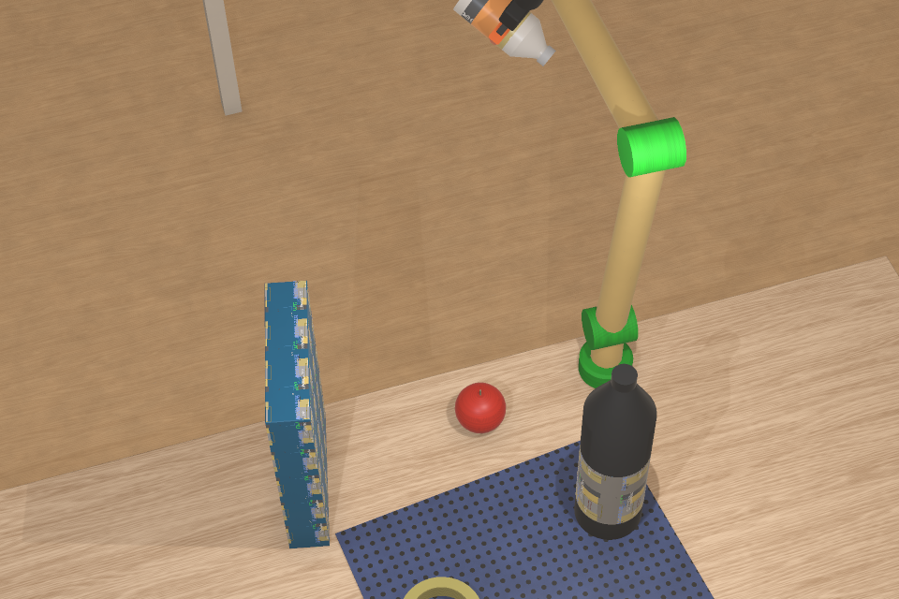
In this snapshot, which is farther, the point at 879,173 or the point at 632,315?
the point at 879,173

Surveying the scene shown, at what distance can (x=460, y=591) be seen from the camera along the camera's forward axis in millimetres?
2008

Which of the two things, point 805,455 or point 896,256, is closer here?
point 805,455

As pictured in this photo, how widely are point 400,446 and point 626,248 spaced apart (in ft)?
1.47

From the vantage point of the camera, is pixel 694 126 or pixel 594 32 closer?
pixel 594 32

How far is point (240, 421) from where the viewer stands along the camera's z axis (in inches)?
126.81

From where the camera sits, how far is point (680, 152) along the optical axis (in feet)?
5.80

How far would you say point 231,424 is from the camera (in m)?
3.22

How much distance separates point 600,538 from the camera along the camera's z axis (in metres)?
2.08

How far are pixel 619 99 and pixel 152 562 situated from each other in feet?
2.77

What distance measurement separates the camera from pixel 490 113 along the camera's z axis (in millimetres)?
3731

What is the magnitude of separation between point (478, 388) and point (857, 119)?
6.140 ft

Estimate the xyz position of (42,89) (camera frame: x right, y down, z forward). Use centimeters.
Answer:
(-96.3, -49.7, 380.3)

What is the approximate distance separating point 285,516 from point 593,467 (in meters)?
0.39

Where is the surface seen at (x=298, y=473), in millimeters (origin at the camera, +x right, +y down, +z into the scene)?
(-182, 209, 1934)

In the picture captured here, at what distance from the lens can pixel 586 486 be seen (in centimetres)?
200.2

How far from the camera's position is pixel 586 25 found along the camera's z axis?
1.95 meters

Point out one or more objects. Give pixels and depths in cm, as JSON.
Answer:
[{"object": "box", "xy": [296, 414], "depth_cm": 184.9}]
